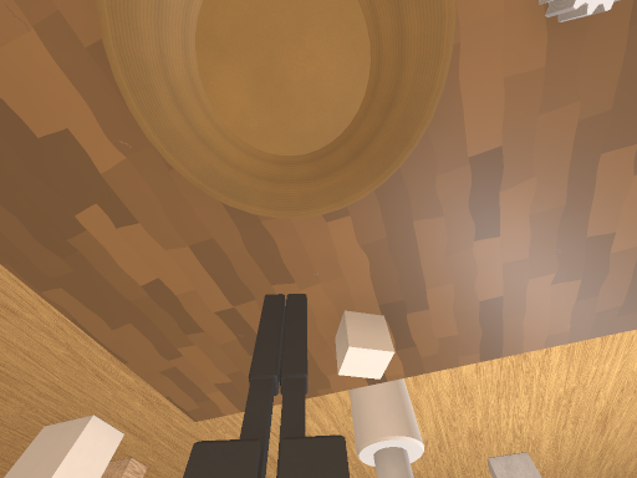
point (x=480, y=44) or point (x=131, y=209) farther away ... point (x=131, y=209)
point (x=553, y=413) farther than point (x=447, y=85) by (centimetres) ... 154
farther from lens, point (x=102, y=267) or point (x=125, y=336) ... point (x=125, y=336)
camera range to the cube @ (x=363, y=345) (centimetres) ... 20
point (x=468, y=300) range from camera (centimetres) ... 23
